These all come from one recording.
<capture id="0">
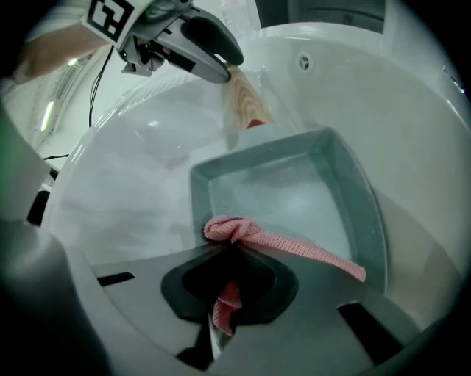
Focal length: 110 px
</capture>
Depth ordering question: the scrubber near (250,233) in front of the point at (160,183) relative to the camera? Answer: yes
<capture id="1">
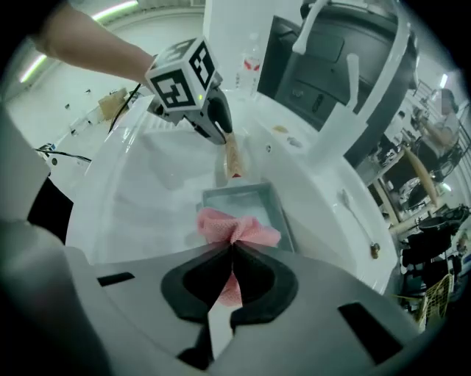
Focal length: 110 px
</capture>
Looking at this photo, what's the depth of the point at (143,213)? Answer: around 0.21 m
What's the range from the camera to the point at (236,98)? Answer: around 0.35 m
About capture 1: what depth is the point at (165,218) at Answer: around 0.23 m
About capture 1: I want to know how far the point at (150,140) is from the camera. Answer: around 0.22 m
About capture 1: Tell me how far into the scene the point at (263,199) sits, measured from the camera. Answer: around 0.27 m
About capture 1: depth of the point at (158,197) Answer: around 0.24 m
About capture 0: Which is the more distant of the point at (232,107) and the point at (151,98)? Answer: the point at (151,98)
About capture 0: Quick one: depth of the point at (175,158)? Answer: around 0.19 m
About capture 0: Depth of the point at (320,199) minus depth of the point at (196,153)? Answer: around -0.09 m
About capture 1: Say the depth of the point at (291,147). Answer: around 0.21 m
